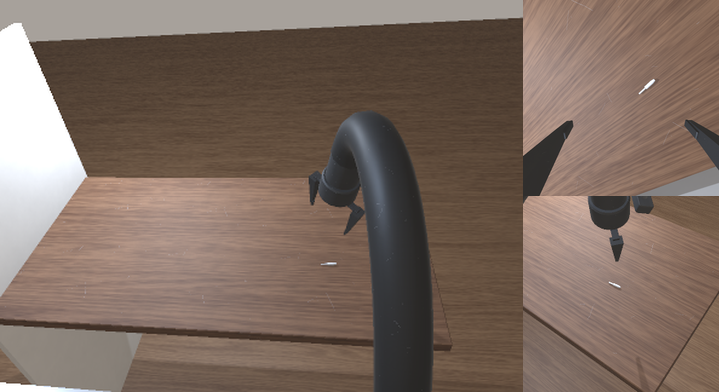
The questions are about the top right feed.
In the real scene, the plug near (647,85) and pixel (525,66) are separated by 31 cm, point to point.
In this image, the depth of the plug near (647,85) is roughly 27 cm.
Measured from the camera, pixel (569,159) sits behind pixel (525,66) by 6 cm.
